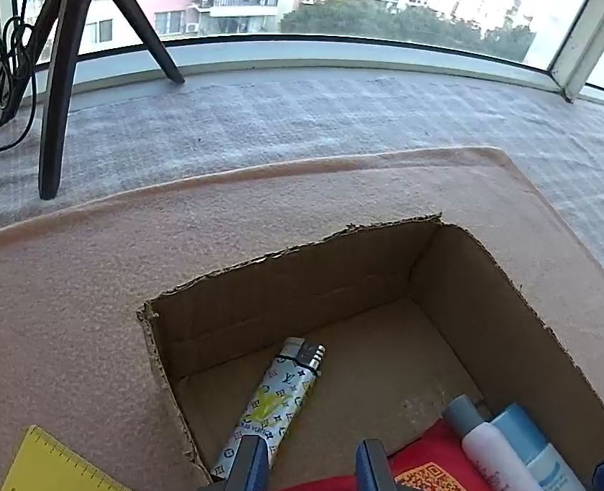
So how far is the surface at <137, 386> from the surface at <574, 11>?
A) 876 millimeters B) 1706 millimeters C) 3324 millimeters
A) 876 millimeters
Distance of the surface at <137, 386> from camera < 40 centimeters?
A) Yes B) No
A) Yes
